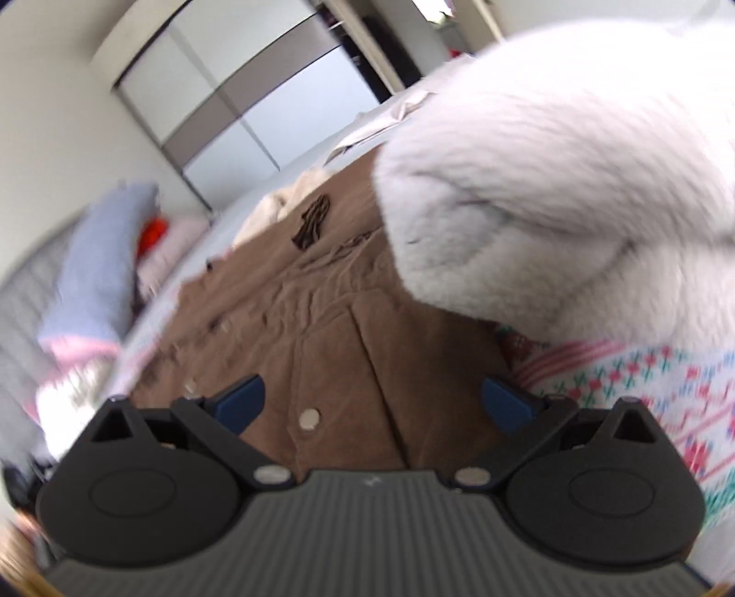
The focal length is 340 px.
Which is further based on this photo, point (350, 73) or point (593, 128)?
point (350, 73)

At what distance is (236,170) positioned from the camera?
7.624 ft

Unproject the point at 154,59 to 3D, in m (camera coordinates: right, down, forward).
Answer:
(-1.648, -1.831, 1.700)

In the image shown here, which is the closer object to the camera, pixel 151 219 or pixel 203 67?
pixel 151 219

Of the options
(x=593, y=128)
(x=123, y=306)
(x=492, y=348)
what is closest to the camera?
(x=593, y=128)

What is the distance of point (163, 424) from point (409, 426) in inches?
4.45

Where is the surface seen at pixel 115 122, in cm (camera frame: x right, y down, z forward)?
(-198.2, -137.8, 181.6)

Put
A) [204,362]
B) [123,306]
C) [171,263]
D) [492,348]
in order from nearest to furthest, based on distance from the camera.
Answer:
[492,348] → [204,362] → [123,306] → [171,263]

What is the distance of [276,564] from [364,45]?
2.44m

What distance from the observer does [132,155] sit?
1922 millimetres

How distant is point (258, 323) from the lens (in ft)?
1.14

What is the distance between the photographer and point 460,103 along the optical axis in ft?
0.32

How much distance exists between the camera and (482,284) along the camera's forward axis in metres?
0.12

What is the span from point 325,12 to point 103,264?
1.95 meters

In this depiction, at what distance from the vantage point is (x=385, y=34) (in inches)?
114.64

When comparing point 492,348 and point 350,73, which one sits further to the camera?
point 350,73

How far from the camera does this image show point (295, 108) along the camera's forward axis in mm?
2030

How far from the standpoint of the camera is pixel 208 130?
2117mm

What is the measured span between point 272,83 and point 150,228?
134.0 centimetres

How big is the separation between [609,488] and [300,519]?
0.184 ft

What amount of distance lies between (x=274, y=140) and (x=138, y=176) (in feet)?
3.49

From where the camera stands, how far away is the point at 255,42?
171.3 centimetres

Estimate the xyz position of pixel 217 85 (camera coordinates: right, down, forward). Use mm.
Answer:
(-1099, -1533, 1900)
